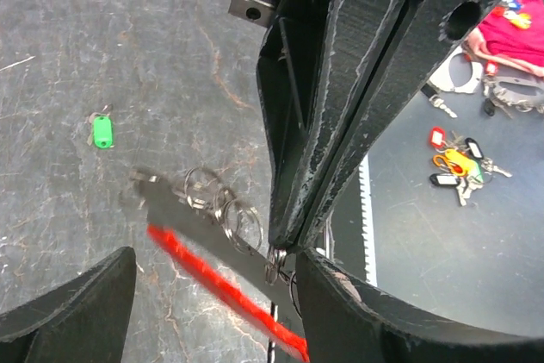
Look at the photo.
(1) Does the TCP fall short of the green key at <102, 121> after 68cm along its heading? (Y/N)
Solution: N
(2) The green key at <102, 121>, left of the hand or right of it?
Solution: My answer: left.
